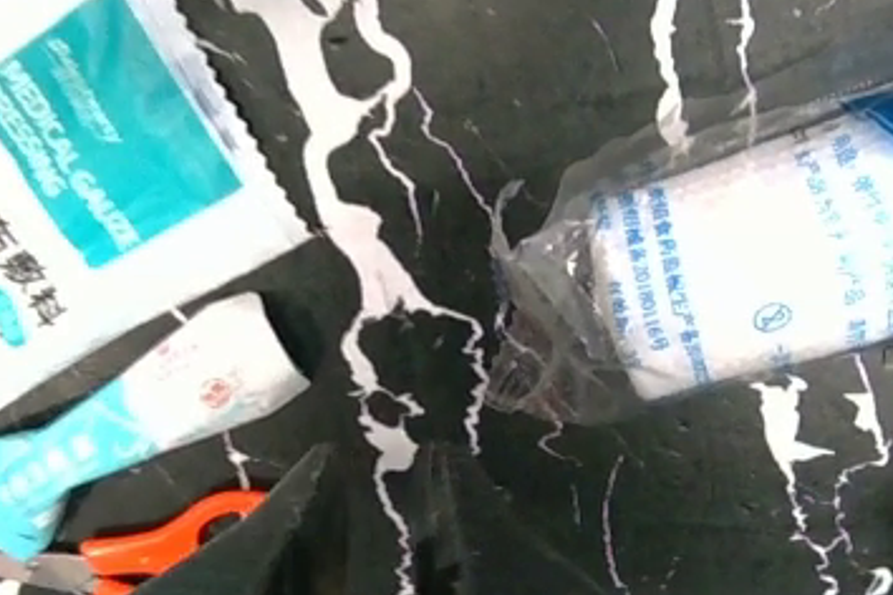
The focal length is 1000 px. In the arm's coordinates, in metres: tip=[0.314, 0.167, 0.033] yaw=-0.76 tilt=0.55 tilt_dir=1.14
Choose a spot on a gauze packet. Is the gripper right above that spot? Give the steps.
Gauze packet: pixel (46, 175)
Where the gripper would land: (407, 404)
Gap right in the image ≈ -0.059 m
Gap up in the image ≈ 0.038 m
Image right, in the arm's axes = (cos(yaw), sin(yaw)) = (cos(-0.76), sin(-0.76)) = (0.725, -0.689)
Image up, in the arm's axes = (-sin(yaw), cos(yaw)) = (0.689, 0.725)
Move = gap right · image right + gap up · image up = -0.059 · (0.725, -0.689) + 0.038 · (0.689, 0.725) = (-0.017, 0.068) m
Goal = tip + move = (0.314, 0.167) + (-0.017, 0.068) = (0.297, 0.235) m
Distance to move = √((-0.017)² + 0.068²) = 0.070 m
Lined up (within 0.02 m)? 0.070 ≥ 0.02, so no
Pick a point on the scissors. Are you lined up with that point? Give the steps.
Scissors: pixel (109, 568)
Where the gripper would land: (407, 404)
Gap right in the image ≈ -0.056 m
Gap up in the image ≈ -0.038 m
Image right, in the arm's axes = (cos(yaw), sin(yaw)) = (cos(-0.76), sin(-0.76)) = (0.725, -0.689)
Image up, in the arm's axes = (-sin(yaw), cos(yaw)) = (0.689, 0.725)
Move = gap right · image right + gap up · image up = -0.056 · (0.725, -0.689) + (-0.038) · (0.689, 0.725) = (-0.067, 0.011) m
Goal = tip + move = (0.314, 0.167) + (-0.067, 0.011) = (0.247, 0.178) m
Distance to move = √((-0.067)² + 0.011²) = 0.068 m
Lined up (within 0.02 m)? 0.068 ≥ 0.02, so no
